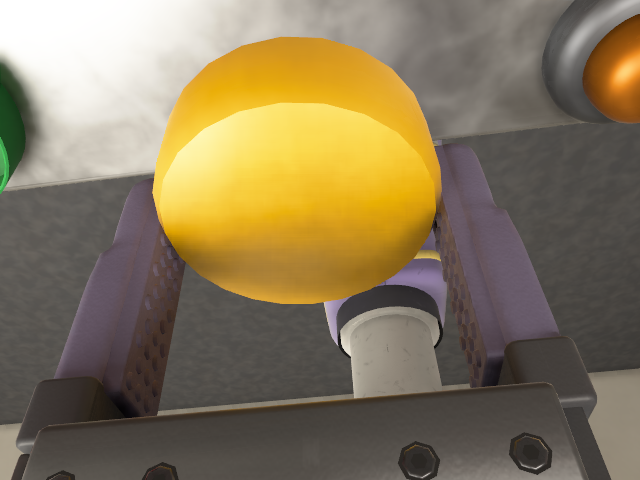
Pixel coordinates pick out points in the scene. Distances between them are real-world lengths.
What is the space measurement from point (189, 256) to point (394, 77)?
57 mm

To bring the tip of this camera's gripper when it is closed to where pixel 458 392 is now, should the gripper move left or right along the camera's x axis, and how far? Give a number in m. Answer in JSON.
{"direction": "right", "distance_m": 0.022}

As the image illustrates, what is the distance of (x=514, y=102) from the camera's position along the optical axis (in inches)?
16.61

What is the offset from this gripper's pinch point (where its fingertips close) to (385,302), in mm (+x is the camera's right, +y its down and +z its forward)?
(74, 80, 444)

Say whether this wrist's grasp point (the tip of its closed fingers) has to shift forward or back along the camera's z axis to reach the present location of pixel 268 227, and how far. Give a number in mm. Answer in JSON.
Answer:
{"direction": "back", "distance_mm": 23}

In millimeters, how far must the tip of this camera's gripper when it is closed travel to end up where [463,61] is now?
311

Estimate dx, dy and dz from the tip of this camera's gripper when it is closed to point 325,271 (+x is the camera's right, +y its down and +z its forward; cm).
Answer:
(0.5, 2.0, -1.2)

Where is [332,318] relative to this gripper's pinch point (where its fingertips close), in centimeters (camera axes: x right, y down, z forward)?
(1.9, 10.6, 50.6)

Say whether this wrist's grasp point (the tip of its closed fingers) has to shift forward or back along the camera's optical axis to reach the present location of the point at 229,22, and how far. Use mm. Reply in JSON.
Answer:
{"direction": "forward", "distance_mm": 239}

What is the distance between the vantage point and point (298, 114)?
3.59 inches

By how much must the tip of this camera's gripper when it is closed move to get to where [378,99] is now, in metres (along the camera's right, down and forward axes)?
(0.014, -0.012, -0.035)

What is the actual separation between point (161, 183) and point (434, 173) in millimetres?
53

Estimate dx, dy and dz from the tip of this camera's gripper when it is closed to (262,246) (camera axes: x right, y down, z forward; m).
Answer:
(-0.008, 0.014, -0.019)

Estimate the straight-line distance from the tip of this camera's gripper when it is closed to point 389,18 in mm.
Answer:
284

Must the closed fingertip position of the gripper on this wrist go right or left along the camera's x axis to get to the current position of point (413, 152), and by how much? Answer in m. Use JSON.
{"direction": "right", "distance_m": 0.021}

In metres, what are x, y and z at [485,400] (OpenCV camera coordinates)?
(0.021, 0.020, 0.068)

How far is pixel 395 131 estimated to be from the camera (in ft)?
0.312

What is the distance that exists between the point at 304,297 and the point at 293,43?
57 millimetres

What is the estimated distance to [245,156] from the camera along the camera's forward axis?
9.5 cm

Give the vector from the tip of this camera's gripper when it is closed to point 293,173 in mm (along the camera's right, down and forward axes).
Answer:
(-1, 1, -32)
